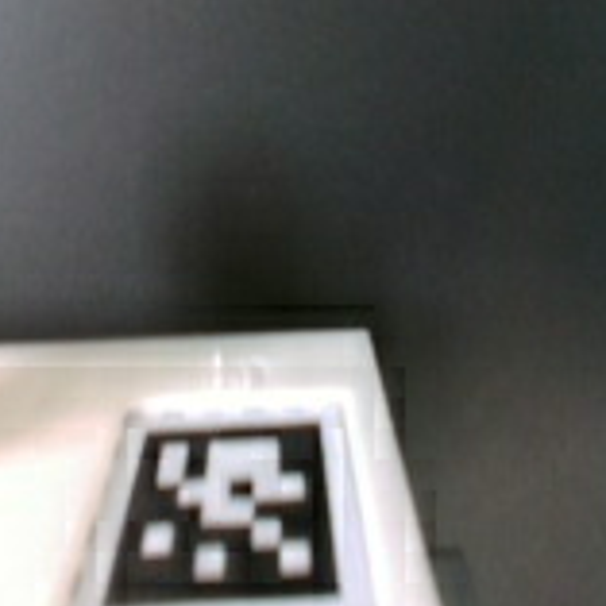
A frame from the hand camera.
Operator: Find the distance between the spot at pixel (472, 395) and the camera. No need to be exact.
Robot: 4 in
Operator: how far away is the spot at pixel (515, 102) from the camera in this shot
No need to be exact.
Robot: 4 in
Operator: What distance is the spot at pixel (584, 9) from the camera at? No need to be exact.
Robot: 4 in
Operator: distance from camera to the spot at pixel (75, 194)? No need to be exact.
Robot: 4 in
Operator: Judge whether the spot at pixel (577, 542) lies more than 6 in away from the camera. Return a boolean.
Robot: false
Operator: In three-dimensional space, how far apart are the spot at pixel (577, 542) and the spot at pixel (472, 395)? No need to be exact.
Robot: 1 in
